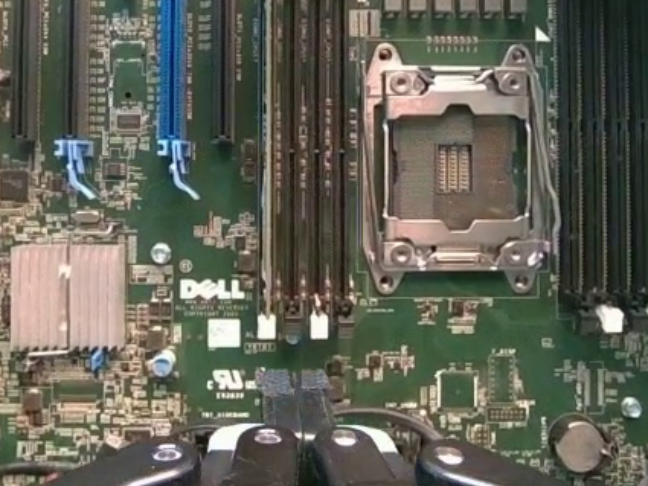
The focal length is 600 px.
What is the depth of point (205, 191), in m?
0.251
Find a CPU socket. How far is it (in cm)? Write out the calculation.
Pixel: (458, 163)
Opposite edges: (455, 66), (455, 270)
Size in the image = 270 - 66 = 204 px
Real size ≈ 8.5 cm
Depth = focal length × real size / size in the image = 600 × 8.5 / 204 = 25.0 cm
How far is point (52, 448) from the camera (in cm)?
24.7
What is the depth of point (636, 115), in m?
0.249
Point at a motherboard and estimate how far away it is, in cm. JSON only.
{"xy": [159, 319], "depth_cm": 24.8}
